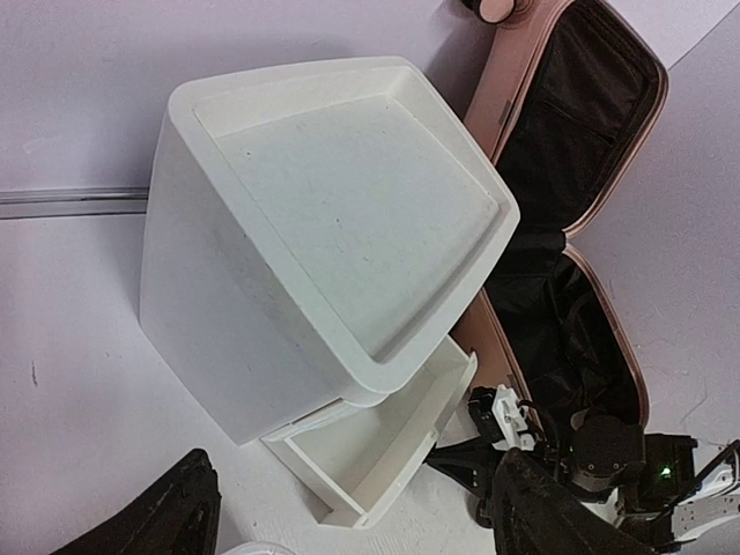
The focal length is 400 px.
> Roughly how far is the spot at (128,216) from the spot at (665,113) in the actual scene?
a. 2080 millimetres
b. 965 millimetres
b
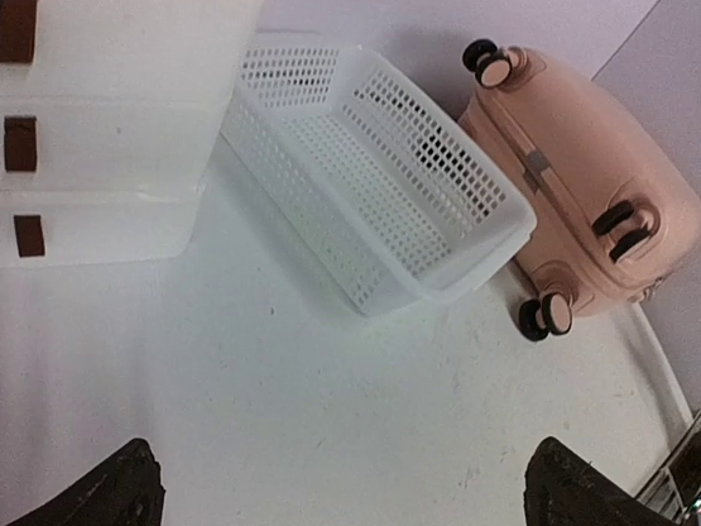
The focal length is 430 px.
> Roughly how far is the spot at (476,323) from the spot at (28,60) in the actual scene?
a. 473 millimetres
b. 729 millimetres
a
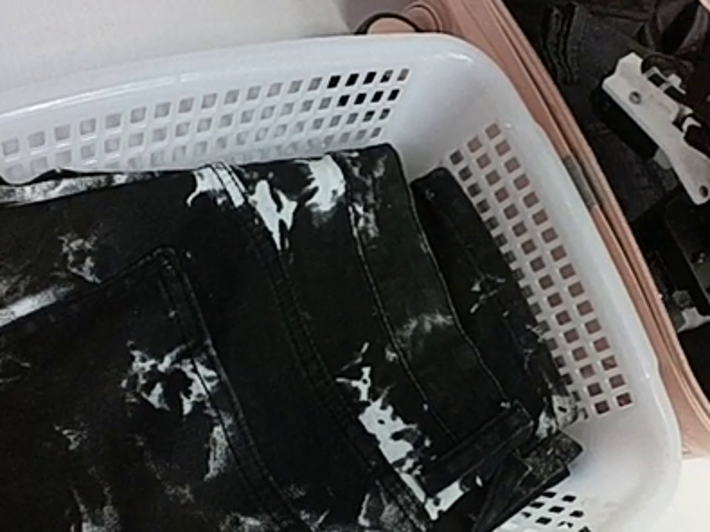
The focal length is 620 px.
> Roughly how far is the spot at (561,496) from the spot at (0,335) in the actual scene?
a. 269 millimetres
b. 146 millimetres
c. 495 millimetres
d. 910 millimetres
a
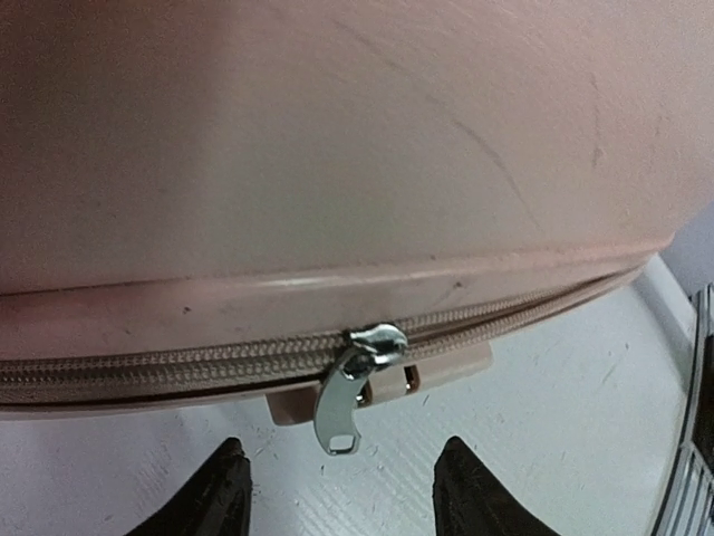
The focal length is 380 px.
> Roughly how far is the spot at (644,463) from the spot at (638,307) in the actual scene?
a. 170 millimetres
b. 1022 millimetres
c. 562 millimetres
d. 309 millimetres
a
